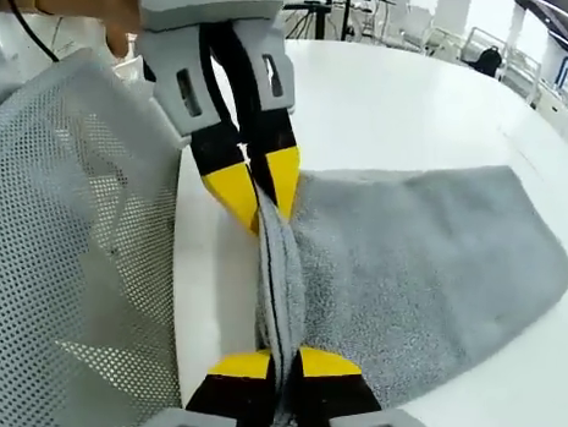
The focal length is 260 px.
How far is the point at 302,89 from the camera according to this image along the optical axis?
1.181 feet

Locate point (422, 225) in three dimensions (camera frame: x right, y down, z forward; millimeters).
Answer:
(111, 8, 187)

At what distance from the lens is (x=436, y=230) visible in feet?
0.60

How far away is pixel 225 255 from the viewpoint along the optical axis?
0.18 metres

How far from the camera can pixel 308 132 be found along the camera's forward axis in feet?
0.93

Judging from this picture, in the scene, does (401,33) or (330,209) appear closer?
(330,209)

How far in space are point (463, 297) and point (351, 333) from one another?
94 mm

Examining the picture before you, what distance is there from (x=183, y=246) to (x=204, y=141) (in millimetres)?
97

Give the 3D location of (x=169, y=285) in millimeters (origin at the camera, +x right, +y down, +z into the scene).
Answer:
(-86, 53, 173)

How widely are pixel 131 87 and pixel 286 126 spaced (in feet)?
0.61

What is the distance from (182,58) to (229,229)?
5.16 inches

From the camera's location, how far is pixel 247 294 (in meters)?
0.17

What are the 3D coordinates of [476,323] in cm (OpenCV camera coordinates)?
(14.0, 7.5, 13.4)

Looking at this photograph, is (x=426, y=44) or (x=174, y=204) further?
(x=426, y=44)

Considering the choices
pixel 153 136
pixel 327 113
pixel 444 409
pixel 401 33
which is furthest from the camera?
pixel 401 33

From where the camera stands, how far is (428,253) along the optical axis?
0.17 metres

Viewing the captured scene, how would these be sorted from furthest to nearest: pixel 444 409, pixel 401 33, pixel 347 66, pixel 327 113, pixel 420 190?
pixel 401 33 > pixel 347 66 > pixel 327 113 > pixel 420 190 > pixel 444 409

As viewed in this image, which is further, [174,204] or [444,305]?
[174,204]

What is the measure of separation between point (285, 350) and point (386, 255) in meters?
0.10

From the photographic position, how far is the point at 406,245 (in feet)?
0.58

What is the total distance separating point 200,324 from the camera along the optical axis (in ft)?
0.50

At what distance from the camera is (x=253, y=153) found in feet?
0.48

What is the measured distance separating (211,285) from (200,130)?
0.10 m
